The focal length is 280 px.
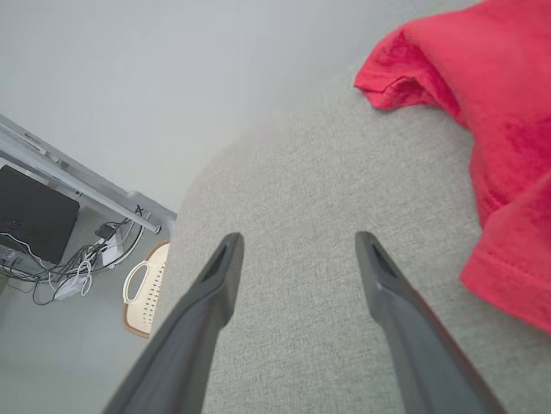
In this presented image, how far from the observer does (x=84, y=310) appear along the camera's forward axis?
1.22 m

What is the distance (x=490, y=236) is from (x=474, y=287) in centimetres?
2.2

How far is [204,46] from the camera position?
0.58 m

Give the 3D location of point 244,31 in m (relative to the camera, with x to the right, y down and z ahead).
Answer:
(-0.058, -0.334, 0.560)

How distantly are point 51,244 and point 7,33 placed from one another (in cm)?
148.5

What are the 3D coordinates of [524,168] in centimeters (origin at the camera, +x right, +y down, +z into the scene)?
(10.8, -1.7, 11.0)

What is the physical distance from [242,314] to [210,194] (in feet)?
0.57

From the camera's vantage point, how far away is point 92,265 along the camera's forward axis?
1367 mm

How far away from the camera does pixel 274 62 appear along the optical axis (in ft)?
1.98

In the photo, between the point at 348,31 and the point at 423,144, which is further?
the point at 348,31

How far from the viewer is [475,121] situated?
0.13 meters

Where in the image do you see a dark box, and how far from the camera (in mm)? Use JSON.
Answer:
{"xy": [20, 213], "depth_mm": 1639}

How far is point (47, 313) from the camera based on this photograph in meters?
1.45

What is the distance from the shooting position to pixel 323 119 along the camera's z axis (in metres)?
0.27

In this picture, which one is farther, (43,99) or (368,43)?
(43,99)

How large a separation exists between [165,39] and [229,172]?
390 mm

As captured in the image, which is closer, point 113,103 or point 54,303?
point 113,103

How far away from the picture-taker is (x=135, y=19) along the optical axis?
0.54 m
